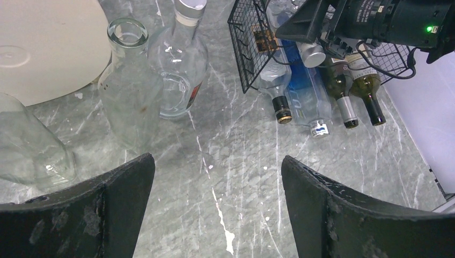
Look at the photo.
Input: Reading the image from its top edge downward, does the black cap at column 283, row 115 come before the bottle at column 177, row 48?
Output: No
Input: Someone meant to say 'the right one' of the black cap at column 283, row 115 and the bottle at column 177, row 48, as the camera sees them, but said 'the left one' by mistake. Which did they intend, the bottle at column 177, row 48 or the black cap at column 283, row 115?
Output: The black cap
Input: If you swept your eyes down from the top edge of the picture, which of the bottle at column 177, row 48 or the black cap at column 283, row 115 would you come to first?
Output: The bottle
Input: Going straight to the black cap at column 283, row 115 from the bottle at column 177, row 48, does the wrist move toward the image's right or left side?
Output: Right
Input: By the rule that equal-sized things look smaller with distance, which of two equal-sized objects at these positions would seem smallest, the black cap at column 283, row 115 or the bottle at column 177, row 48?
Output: The black cap
